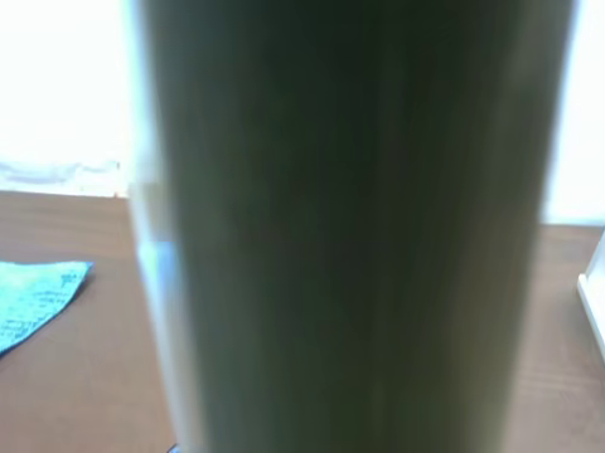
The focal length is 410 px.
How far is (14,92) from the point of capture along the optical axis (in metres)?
0.60

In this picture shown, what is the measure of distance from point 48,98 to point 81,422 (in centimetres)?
48.2

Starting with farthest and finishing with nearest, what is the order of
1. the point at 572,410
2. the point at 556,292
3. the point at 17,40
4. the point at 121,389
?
the point at 17,40 > the point at 556,292 > the point at 121,389 > the point at 572,410

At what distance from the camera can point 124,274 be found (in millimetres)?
435

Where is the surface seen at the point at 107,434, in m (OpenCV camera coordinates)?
(-0.127, 0.137, 0.272)

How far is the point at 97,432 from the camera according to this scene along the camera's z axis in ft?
0.90

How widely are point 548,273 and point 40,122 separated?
0.68 metres

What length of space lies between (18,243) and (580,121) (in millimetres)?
660

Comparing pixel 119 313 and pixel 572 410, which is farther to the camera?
pixel 119 313

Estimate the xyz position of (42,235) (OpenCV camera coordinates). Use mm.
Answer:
(-325, 12, 524)

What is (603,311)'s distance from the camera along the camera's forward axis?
32.4 centimetres

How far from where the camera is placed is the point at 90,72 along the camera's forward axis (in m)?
0.55

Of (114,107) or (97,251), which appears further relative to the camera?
(114,107)

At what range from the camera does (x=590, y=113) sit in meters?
0.42

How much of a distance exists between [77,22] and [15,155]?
248 millimetres

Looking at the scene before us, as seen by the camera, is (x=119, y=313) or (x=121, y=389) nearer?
(x=121, y=389)

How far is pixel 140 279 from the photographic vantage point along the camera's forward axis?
42.6 cm

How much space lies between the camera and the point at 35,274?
43.6cm

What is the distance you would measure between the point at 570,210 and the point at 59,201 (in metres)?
0.69

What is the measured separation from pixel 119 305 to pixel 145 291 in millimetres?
27

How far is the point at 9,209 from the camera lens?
60.9 cm

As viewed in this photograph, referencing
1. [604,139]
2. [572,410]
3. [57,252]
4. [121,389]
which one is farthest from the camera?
[57,252]

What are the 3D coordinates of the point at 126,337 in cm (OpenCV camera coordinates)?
(-14.8, 9.5, 35.2)
